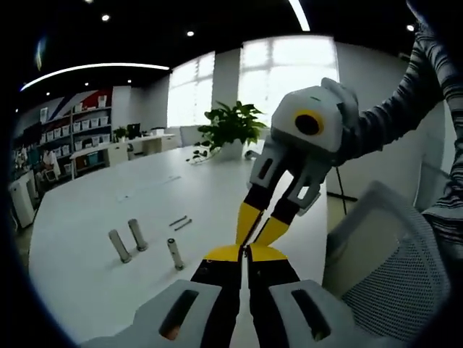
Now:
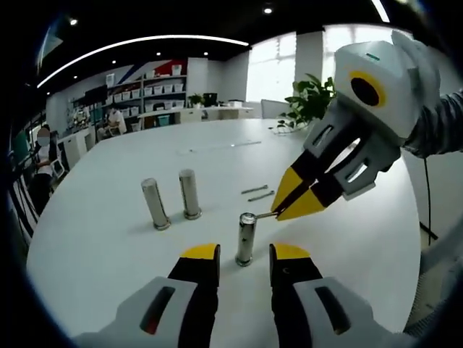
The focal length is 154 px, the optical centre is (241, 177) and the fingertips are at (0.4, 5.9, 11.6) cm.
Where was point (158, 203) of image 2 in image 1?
[120, 244]
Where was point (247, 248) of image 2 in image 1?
[177, 258]
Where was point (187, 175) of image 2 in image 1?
[133, 223]
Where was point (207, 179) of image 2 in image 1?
[145, 218]
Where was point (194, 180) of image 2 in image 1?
[137, 223]
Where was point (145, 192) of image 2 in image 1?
[111, 239]
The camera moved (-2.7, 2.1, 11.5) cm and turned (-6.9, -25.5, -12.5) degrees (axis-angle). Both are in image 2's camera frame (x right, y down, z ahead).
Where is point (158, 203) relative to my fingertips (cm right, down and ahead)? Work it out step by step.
Same point in image 1: (120, 244)
Lens distortion: too large to triangulate
Depth by eye ≈ 15.8 cm
Right of the camera ≈ -9.7 cm
Down from the camera ≈ 3.0 cm
Offset = (right, down, depth) - fingertips = (-9.7, 3.0, 15.8) - (0.4, 5.9, 11.6) = (-10.1, -2.9, 4.2) cm
Between the fingers? no
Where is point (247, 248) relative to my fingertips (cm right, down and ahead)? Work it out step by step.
Same point in image 1: (177, 258)
Lens distortion: too large to triangulate
Depth by eye ≈ 12.6 cm
Right of the camera ≈ 0.6 cm
Down from the camera ≈ 6.2 cm
Offset = (right, down, depth) - fingertips = (0.6, 6.2, 12.6) - (0.4, 5.9, 11.6) = (0.2, 0.3, 1.0) cm
Between the fingers? maybe
